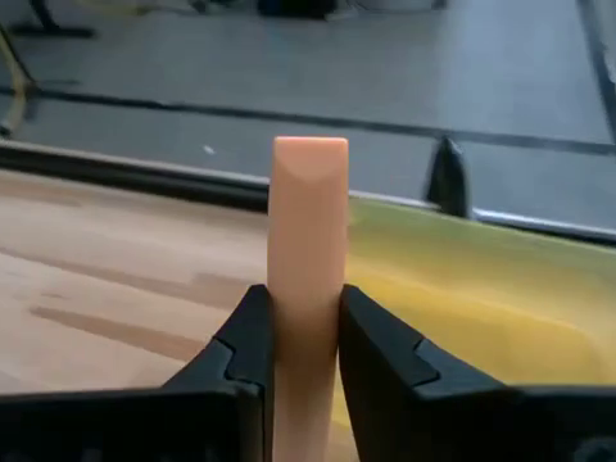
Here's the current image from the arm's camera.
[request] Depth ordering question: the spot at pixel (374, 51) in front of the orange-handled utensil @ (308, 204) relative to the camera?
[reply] no
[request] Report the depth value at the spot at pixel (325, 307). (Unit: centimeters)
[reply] Maybe 9.4 centimeters.
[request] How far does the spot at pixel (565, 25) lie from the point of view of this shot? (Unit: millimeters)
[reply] Close to 2362 millimeters.
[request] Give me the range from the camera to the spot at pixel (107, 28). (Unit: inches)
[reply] The depth is 110.4 inches.
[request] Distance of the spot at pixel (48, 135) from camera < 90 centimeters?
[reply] no
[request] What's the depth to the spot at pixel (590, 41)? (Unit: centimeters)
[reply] I'd estimate 222.9 centimeters.
